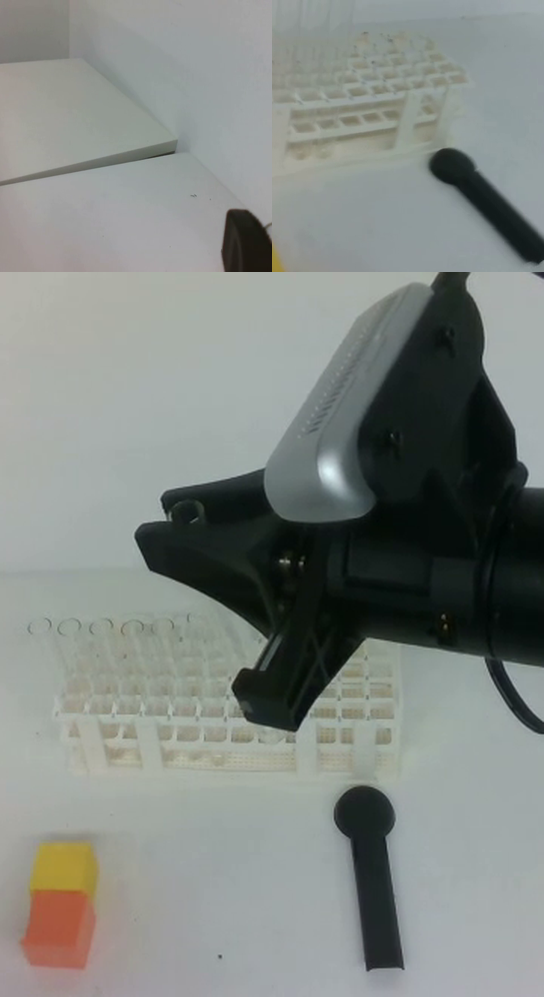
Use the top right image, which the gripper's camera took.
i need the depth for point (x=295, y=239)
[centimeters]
36.3 cm.
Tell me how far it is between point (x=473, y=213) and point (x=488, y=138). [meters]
0.117 m.
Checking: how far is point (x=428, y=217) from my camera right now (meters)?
0.407 m.
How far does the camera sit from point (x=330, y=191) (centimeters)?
41.0 cm.
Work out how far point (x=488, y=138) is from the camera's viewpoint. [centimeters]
51.6 cm.
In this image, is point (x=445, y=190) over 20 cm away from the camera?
Yes.
